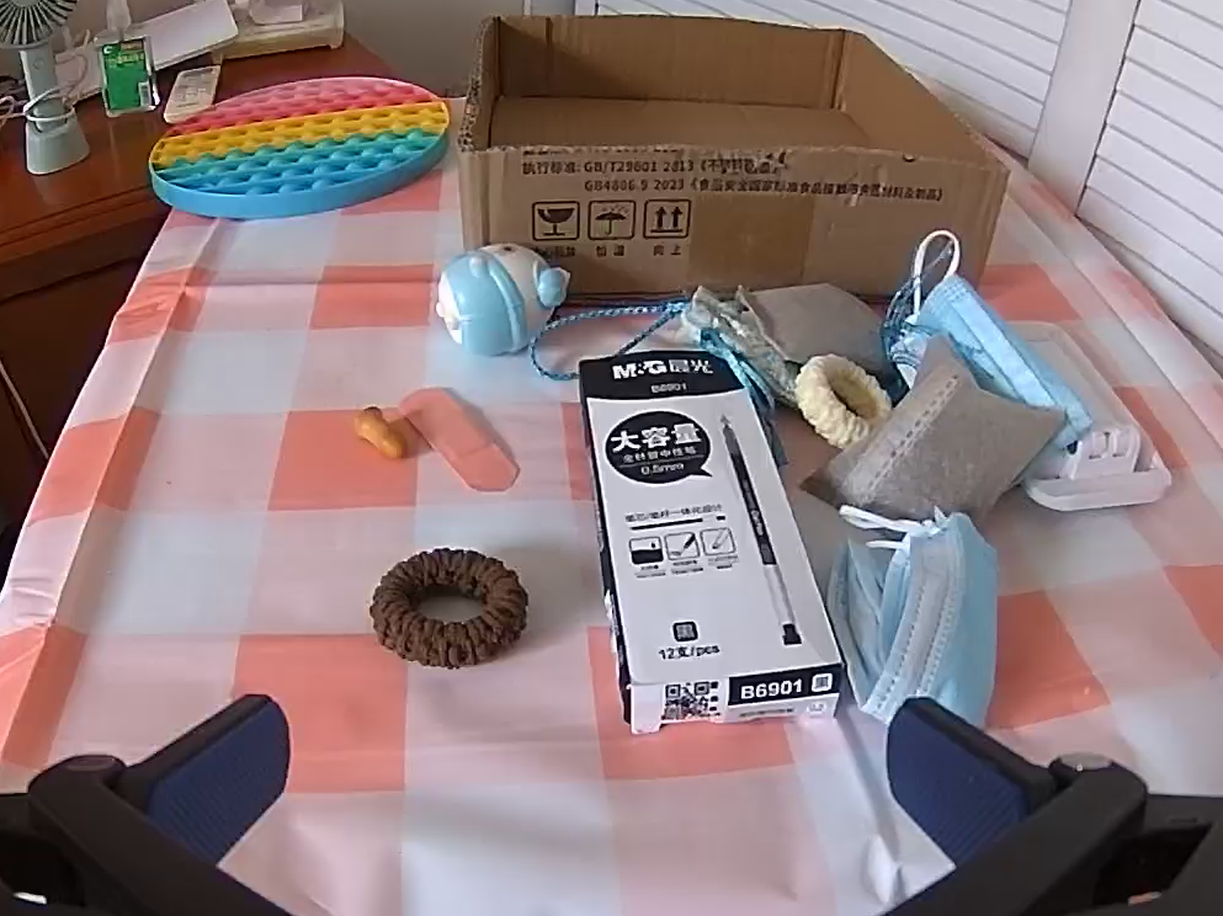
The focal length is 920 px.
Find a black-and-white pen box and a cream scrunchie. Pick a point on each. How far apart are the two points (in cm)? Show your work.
Black-and-white pen box: pixel (706, 542), depth ≈ 28.7 cm
Cream scrunchie: pixel (844, 400), depth ≈ 35.8 cm
Offset across the image ≈ 8.4 cm
Depth offset = 35.8 − 28.7 = 7.1 cm
Distance = √(offset across the image² + depth offset²) = √(8.4² + 7.1²) = 11.0 cm
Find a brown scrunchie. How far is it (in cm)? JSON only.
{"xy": [450, 610], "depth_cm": 29.1}
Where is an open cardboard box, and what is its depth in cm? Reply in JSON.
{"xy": [724, 203], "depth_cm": 38.7}
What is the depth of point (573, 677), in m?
0.275
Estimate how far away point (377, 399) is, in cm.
36.8
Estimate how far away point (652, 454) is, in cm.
31.7
